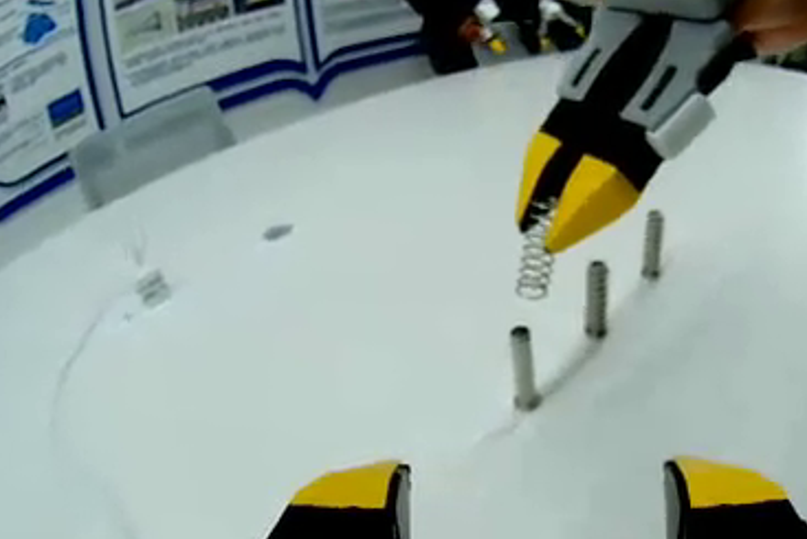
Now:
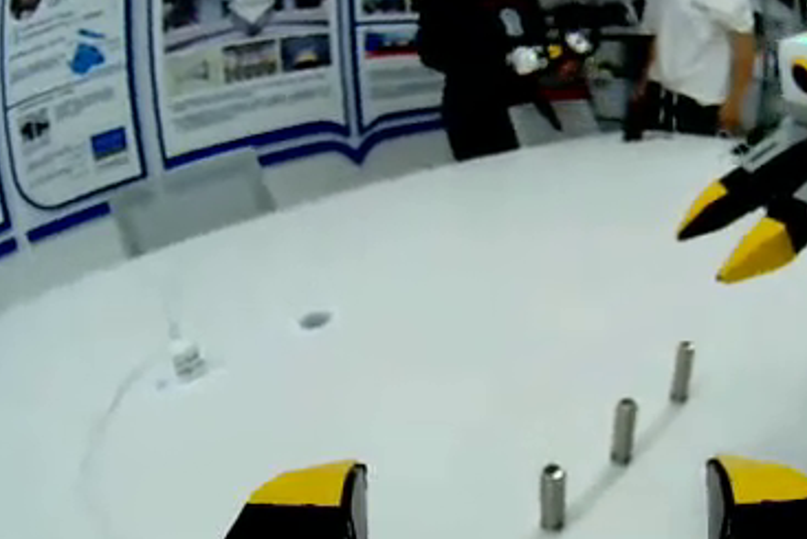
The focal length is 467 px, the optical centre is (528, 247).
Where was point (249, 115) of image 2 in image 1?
[203, 61]
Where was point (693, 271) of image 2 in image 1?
hidden
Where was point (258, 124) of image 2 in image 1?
[213, 69]
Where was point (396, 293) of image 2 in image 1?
[358, 200]
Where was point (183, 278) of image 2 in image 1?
[146, 218]
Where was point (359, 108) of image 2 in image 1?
[315, 44]
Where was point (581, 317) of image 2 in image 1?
hidden
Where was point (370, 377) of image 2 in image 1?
[333, 278]
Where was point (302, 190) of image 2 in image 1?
[261, 125]
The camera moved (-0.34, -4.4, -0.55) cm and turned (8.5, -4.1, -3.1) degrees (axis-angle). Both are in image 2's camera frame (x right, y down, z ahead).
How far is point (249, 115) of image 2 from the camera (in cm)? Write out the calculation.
Same point in image 1: (203, 61)
Lens distortion: too large to triangulate
Depth by eye ~ 178.4 cm
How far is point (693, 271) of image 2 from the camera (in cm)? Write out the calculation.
Same point in image 1: hidden, so can't triangulate
Depth by eye ~ 61.6 cm
